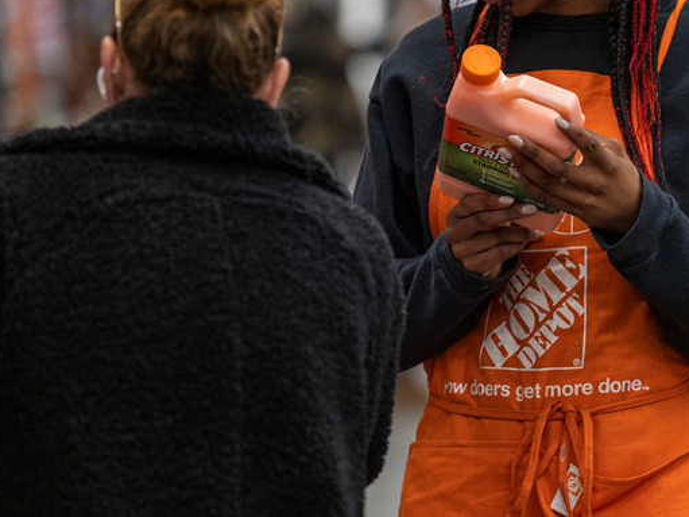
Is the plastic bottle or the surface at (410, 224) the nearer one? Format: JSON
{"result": "plastic bottle"}
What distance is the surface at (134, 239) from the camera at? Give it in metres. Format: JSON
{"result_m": 1.85}
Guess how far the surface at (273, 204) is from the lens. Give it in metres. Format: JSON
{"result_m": 1.91}
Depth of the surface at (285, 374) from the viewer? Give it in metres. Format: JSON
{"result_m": 1.88}
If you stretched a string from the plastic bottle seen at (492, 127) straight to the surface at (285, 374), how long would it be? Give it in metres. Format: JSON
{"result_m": 0.39}
